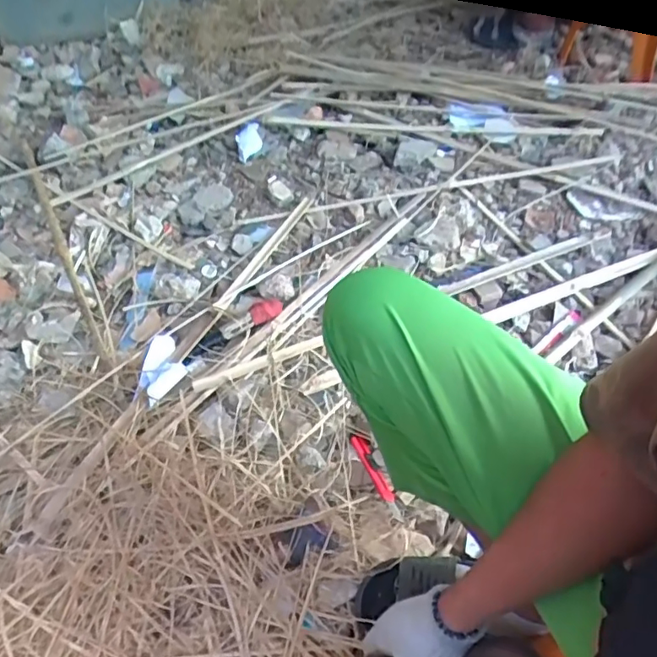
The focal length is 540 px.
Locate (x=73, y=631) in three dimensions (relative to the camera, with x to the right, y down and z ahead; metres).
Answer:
(-0.342, 0.406, 0.730)

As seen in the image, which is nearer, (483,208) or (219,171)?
(483,208)

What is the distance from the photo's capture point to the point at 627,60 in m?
1.517

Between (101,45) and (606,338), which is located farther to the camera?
(101,45)

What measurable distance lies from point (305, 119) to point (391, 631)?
1.318 m

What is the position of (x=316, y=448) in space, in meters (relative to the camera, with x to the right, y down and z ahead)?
(-0.021, 0.204, 0.921)

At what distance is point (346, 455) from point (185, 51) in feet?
5.728

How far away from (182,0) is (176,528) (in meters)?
2.166

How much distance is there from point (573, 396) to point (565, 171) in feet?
2.881

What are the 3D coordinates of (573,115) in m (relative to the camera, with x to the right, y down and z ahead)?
(0.627, -0.545, 1.390)

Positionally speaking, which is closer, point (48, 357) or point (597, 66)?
point (48, 357)

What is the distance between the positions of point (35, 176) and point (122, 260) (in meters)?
0.479

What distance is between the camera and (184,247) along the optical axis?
125.2 centimetres

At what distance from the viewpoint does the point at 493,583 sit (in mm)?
496

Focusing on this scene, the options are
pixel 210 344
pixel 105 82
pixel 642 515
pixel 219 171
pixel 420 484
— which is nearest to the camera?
pixel 642 515

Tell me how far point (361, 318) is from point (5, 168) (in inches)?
55.96

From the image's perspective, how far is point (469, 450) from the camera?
1.676ft

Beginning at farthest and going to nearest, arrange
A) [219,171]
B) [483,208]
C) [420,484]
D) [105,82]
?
[105,82]
[219,171]
[483,208]
[420,484]

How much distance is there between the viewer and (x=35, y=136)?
172.6 centimetres

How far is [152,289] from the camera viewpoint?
115.8 cm

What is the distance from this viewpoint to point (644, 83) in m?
1.461

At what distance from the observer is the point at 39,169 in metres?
1.503

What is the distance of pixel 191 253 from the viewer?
4.062 ft
